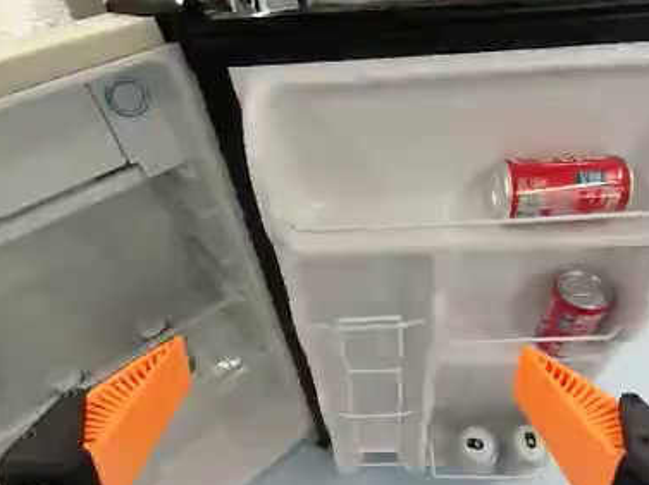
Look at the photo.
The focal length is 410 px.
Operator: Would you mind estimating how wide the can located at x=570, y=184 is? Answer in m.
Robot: Best guess: 0.047 m.
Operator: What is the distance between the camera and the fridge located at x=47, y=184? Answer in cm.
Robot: The camera is 39.3 cm from the fridge located at x=47, y=184.
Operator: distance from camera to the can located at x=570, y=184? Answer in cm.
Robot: Approximately 34.0 cm.
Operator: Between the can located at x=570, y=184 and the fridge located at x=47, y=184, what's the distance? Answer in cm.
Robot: Looks like 47.6 cm.
